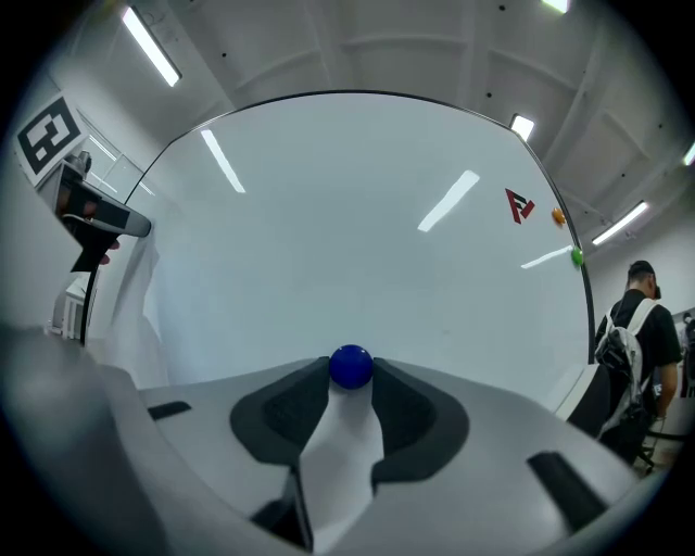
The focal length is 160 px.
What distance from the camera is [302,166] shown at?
6.75 inches

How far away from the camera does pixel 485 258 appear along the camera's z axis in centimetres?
12.6

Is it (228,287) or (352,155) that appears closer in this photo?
(228,287)

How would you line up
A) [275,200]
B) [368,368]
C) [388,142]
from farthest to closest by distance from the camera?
[388,142] → [275,200] → [368,368]

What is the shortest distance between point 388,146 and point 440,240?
150 mm

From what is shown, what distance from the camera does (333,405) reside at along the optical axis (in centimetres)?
10.0

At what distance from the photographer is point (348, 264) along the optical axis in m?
0.129

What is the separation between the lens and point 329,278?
126mm

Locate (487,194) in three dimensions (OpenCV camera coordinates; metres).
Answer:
(0.165, -0.099, 0.150)

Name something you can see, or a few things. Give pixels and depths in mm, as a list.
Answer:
- little round blue magnet (350, 366): 109 mm

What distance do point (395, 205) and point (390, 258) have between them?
0.057m

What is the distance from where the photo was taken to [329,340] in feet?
0.370

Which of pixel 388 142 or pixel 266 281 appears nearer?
pixel 266 281

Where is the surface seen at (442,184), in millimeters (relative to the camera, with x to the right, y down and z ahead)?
(104, -104, 154)

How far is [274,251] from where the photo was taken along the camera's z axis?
0.137 m

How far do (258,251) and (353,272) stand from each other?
0.089 meters

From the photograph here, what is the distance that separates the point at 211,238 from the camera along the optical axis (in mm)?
148

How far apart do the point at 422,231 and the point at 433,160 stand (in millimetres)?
119
